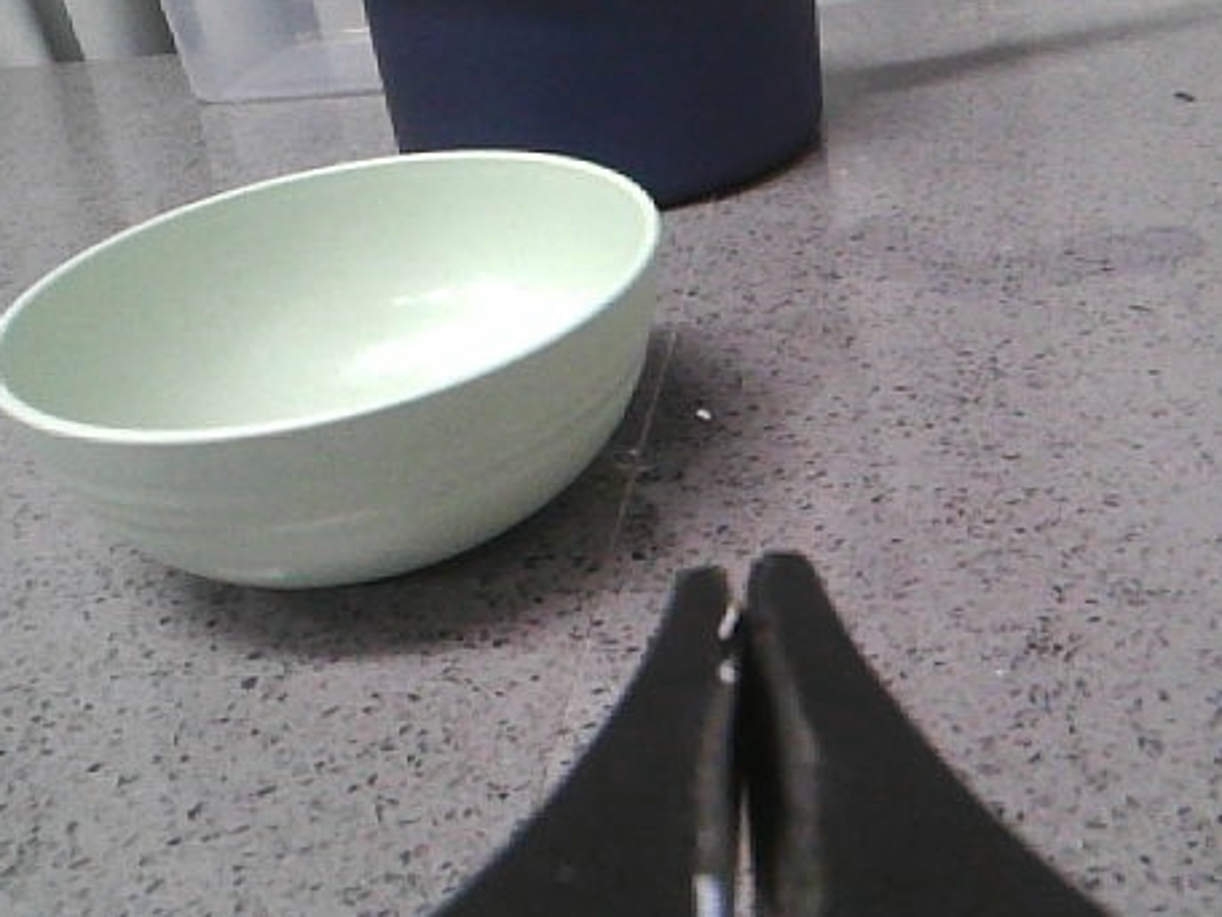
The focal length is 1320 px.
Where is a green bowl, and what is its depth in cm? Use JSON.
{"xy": [328, 374], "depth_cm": 33.1}
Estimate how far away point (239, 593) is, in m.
0.271
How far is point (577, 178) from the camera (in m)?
0.316
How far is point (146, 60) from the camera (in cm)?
71.5
